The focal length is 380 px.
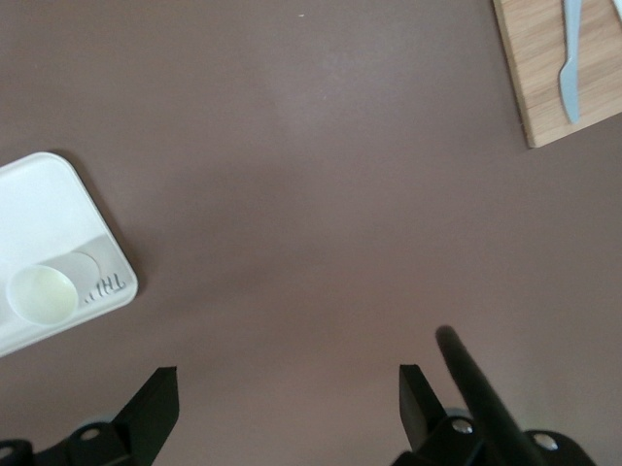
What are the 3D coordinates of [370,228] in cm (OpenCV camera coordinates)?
(8.1, -0.8, 52.8)

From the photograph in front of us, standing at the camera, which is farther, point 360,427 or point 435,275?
point 360,427

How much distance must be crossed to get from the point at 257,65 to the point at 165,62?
0.109 meters

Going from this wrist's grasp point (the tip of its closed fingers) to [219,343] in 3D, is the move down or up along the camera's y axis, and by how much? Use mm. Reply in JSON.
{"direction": "down", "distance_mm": 101}

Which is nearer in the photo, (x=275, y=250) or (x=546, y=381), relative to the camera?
(x=275, y=250)

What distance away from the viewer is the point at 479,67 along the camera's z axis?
48.3 cm

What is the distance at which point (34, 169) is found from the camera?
464 millimetres

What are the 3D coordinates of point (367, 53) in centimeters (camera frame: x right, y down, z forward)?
(6.8, -22.6, 46.7)

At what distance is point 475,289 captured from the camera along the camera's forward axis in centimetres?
56.8

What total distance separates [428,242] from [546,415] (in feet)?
1.305

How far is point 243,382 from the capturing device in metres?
0.576

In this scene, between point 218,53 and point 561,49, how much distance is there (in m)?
0.431

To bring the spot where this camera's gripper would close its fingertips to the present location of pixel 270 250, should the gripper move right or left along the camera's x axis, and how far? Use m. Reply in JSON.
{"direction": "left", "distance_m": 0.048}

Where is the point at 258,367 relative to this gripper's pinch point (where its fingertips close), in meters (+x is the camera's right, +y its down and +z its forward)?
(-0.073, 0.143, 0.407)

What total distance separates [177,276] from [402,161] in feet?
1.140

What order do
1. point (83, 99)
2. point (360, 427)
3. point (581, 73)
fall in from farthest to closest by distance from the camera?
point (360, 427), point (581, 73), point (83, 99)

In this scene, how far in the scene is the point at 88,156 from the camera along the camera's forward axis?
0.470 meters

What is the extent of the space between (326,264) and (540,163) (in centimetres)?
33.4

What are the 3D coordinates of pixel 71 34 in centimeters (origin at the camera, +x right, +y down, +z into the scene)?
(-28.1, -23.3, 43.4)

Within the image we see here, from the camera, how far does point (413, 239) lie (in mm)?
538

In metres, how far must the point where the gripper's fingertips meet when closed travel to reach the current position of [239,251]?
0.370

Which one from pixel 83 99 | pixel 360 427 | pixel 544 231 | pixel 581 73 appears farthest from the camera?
pixel 360 427

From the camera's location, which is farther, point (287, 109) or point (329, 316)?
point (329, 316)

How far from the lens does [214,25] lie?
17.50 inches

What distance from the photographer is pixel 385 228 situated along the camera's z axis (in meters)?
0.530

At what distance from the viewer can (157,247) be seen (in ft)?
1.669

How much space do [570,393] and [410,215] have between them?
0.439m
